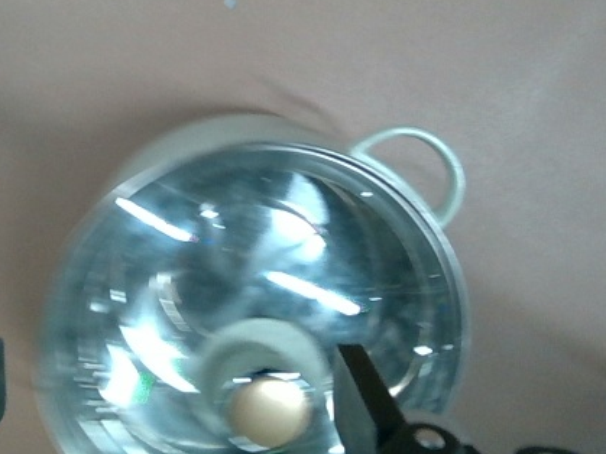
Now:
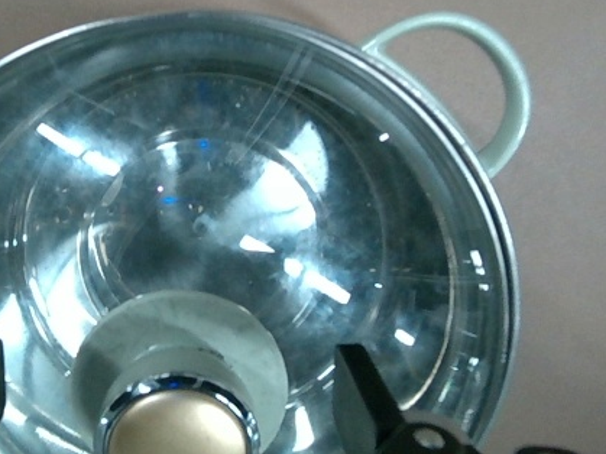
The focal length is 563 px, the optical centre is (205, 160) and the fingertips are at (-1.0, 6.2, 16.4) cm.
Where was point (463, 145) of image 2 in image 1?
[421, 211]
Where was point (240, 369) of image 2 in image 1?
[295, 366]
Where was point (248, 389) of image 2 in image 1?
[305, 374]
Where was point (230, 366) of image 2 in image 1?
[289, 364]
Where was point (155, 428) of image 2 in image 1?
[252, 403]
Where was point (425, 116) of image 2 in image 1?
[396, 196]
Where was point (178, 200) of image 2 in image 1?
[224, 250]
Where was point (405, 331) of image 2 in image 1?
[394, 331]
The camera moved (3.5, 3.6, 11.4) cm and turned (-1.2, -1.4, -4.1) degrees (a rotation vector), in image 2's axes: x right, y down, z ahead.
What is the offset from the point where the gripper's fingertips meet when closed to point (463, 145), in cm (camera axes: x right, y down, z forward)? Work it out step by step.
Match in image 1: (421, 211)
Lens distortion: small
Without the rotation = (421, 211) rotated by (1.2, 1.4, 4.1) degrees = (433, 215)
Shift in y = 215 − 145 = 70 px
Pixels from centre = 215 − 160 = 55 px
Depth = (focal length × move down − pixels from centre × move ahead) / shift = (563 × 3.6 − 55 × 11.4) / 70 = (2026.8 − 627) / 70 = 1399.8 / 70 = 20.0 cm
Right of the camera = (x − centre x) × depth / focal length = (463 − 205) × 20.0 / 563 = 9.2 cm
Down from the camera = (y − centre y) × depth / focal length = (145 − 160) × 20.0 / 563 = -0.5 cm
From the fingertips = (right, down, depth) − fingertips = (9.2, -0.5, 20.0) − (-1.0, 6.2, 16.4) = (10.2, -6.7, 3.6) cm
Is that point where the fingertips would close? no
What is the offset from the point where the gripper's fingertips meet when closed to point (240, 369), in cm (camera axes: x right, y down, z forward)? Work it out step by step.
Match in image 1: (295, 366)
Lens distortion: small
Without the rotation = (295, 366) rotated by (1.2, 1.4, 4.1) degrees = (294, 360)
Shift in x = 294 − 240 = 54 px
Pixels from centre = 294 − 205 = 89 px
Depth = (focal length × move right − pixels from centre × move ahead) / shift = (563 × 3.5 − 89 × 11.4) / 54 = (1970.5 − 1014.6) / 54 = 955.9 / 54 = 17.7 cm
Right of the camera = (x − centre x) × depth / focal length = (240 − 205) × 17.7 / 563 = 1.1 cm
Down from the camera = (y − centre y) × depth / focal length = (369 − 160) × 17.7 / 563 = 6.6 cm
From the fingertips = (right, down, depth) − fingertips = (1.1, 6.6, 17.7) − (-1.0, 6.2, 16.4) = (2.1, 0.4, 1.3) cm
Is that point where the fingertips would close? maybe
